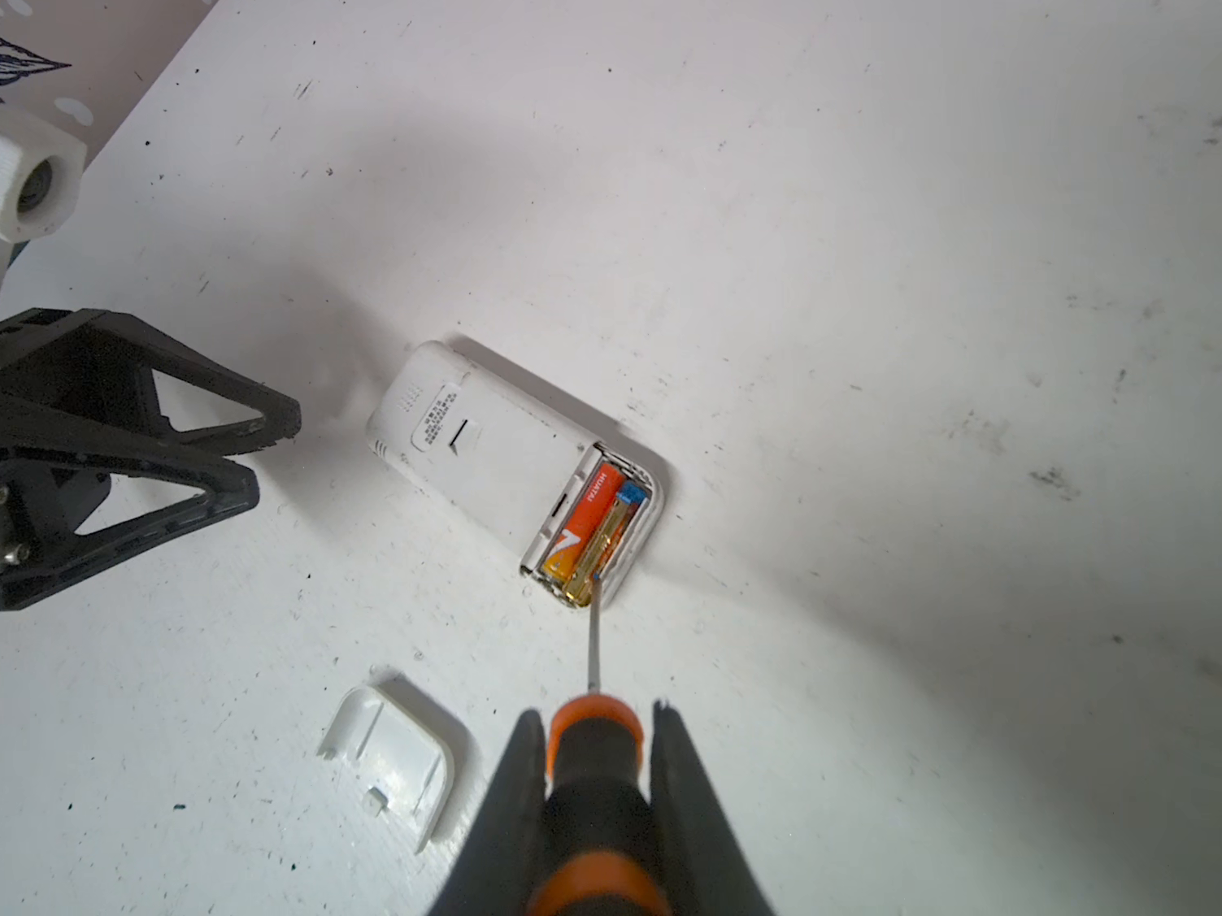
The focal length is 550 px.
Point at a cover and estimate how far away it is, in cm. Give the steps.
Location: (396, 763)
Endpoints: (360, 797), (426, 727)
Apparent size = sqrt((426 - 360)^2 + (797 - 727)^2) = 96 px
Actual size ≈ 3.6 cm
Distance = focal length * actual size / apparent size = 550 * 3.6 / 96 = 20.6 cm
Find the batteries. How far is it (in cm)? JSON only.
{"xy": [595, 526], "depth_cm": 19.0}
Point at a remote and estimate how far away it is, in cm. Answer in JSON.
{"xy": [489, 450], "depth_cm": 21.1}
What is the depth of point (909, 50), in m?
0.222
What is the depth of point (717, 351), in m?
0.208
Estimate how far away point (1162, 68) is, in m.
0.184
